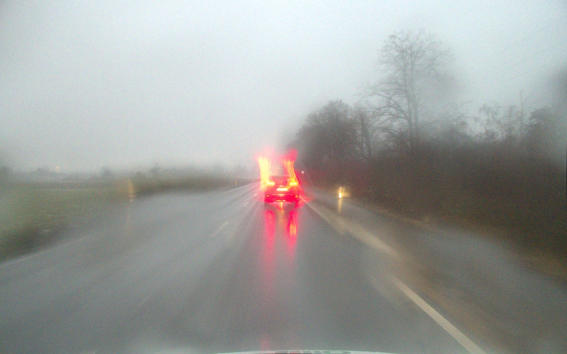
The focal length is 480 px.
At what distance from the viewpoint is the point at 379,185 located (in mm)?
29237

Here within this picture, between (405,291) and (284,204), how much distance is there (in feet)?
53.0

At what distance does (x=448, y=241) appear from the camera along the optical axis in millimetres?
12503

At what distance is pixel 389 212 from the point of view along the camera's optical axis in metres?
23.9

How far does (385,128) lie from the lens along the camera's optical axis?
37129mm

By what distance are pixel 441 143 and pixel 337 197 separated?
706 inches

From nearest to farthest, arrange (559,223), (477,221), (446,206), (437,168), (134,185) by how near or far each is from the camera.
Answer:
1. (559,223)
2. (477,221)
3. (446,206)
4. (134,185)
5. (437,168)

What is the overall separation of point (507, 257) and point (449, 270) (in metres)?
2.80

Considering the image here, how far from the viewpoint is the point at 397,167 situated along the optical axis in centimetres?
2610

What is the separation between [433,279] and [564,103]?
50.5m

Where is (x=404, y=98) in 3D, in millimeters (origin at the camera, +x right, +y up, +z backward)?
(8421, 5251, -34474)

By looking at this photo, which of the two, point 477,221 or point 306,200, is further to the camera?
point 306,200

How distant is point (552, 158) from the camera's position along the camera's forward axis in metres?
28.6

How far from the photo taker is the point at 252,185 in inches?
886

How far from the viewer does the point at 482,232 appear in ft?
47.3

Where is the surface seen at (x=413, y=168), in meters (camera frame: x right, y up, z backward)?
(5.96, 0.26, -22.73)

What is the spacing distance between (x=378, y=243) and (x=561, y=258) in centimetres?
392

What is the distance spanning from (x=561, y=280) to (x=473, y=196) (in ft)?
31.5

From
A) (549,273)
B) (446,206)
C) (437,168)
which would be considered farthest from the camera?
(437,168)

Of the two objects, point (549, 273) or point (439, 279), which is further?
point (549, 273)

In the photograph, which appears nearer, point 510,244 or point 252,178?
point 510,244

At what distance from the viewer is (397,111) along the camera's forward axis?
38865 millimetres

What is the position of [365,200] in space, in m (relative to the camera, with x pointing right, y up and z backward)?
(5.10, -1.67, -31.37)
